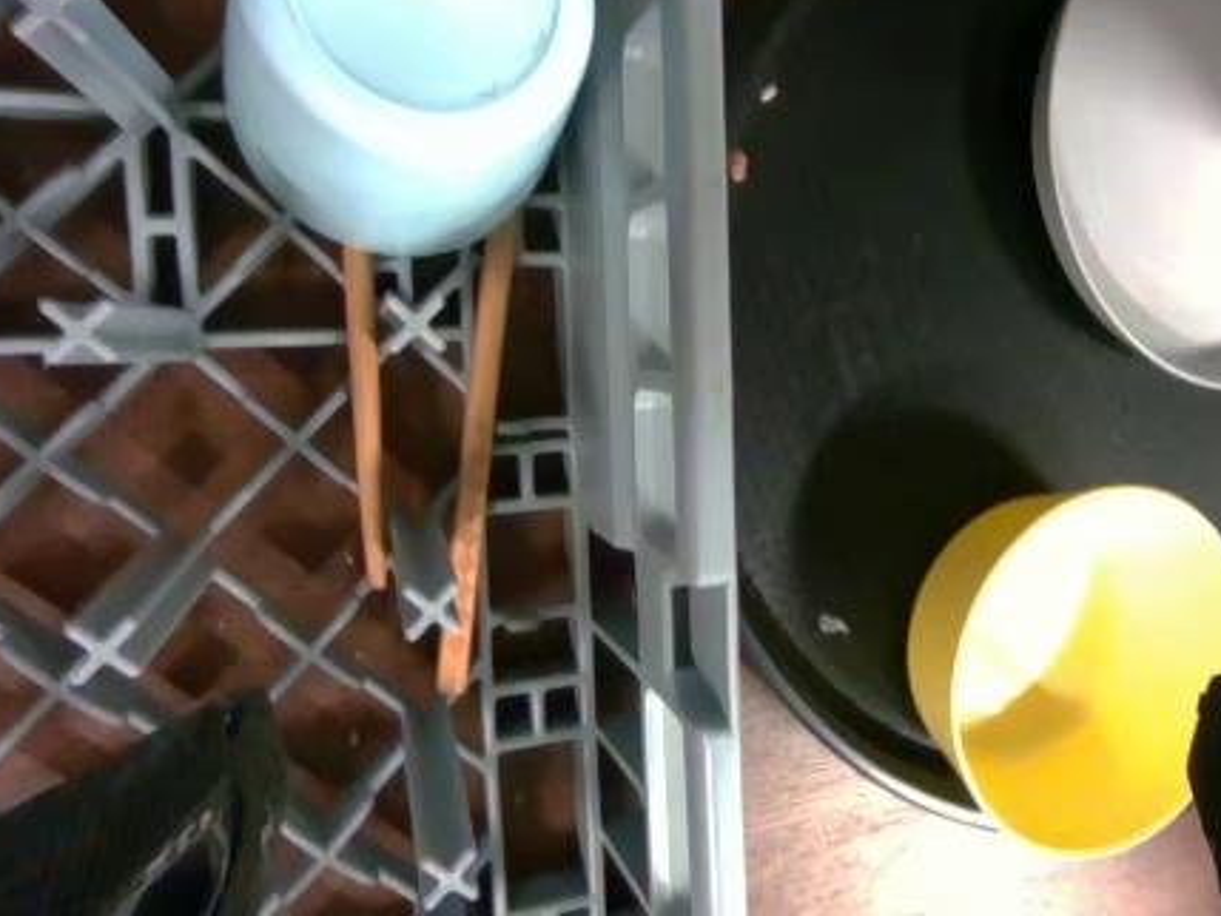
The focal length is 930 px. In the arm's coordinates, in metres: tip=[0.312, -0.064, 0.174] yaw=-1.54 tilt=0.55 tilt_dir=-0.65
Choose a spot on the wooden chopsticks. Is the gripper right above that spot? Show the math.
Wooden chopsticks: pixel (476, 439)
Going straight down, the gripper lands at: (518, 502)
Gap right in the picture ~ -0.011 m
Gap up in the picture ~ 0.017 m
Picture right, in the arm's axes = (cos(yaw), sin(yaw)) = (cos(-1.54), sin(-1.54)) = (0.031, -1.000)
Picture up, in the arm's axes = (-sin(yaw), cos(yaw)) = (1.000, 0.031)
Move = gap right * picture right + gap up * picture up = -0.011 * (0.031, -1.000) + 0.017 * (1.000, 0.031) = (0.017, 0.012) m
Goal = tip + move = (0.312, -0.064) + (0.017, 0.012) = (0.329, -0.052) m
Length of the move = sqrt(0.017**2 + 0.012**2) = 0.021 m
Lined up (within 0.02 m)? 0.021 >= 0.02, so no
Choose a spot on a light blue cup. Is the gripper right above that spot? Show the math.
Light blue cup: pixel (411, 49)
Going straight down, the gripper lands at: (518, 502)
Gap right in the picture ~ -0.030 m
Gap up in the picture ~ 0.089 m
Picture right, in the arm's axes = (cos(yaw), sin(yaw)) = (cos(-1.54), sin(-1.54)) = (0.031, -1.000)
Picture up, in the arm's axes = (-sin(yaw), cos(yaw)) = (1.000, 0.031)
Move = gap right * picture right + gap up * picture up = -0.030 * (0.031, -1.000) + 0.089 * (1.000, 0.031) = (0.088, 0.033) m
Goal = tip + move = (0.312, -0.064) + (0.088, 0.033) = (0.400, -0.031) m
Length of the move = sqrt(0.088**2 + 0.033**2) = 0.094 m
Lined up (within 0.02 m)? 0.094 >= 0.02, so no
